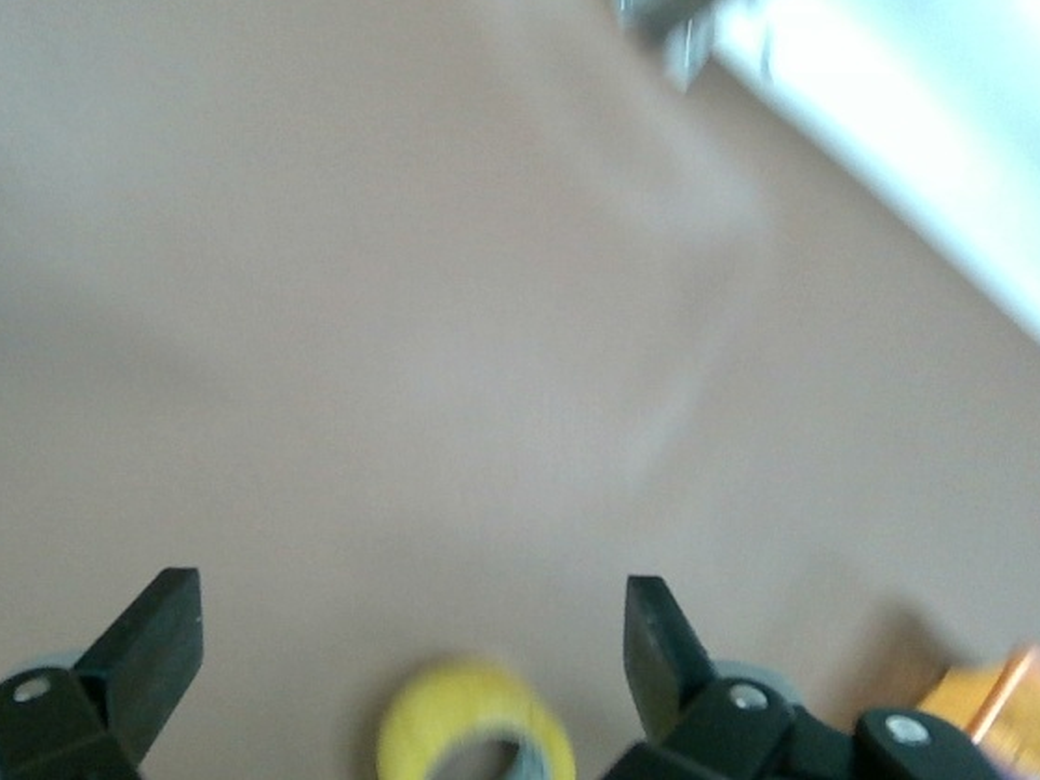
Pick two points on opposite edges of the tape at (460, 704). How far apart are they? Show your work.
Real size ≈ 11.0 cm
Edge pixels: (384, 719), (557, 719)
Size in pixels = 557 − 384 = 173 px
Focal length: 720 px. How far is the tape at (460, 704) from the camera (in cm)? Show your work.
Depth = focal length × real size / size in pixels = 720 × 11.0 / 173 = 45.8 cm
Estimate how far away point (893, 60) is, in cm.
49.7
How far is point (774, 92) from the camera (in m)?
0.499
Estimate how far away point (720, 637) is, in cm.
49.1
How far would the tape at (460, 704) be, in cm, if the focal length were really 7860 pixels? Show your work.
Depth = focal length × real size / size in pixels = 7860 × 11.0 / 173 = 499.8 cm
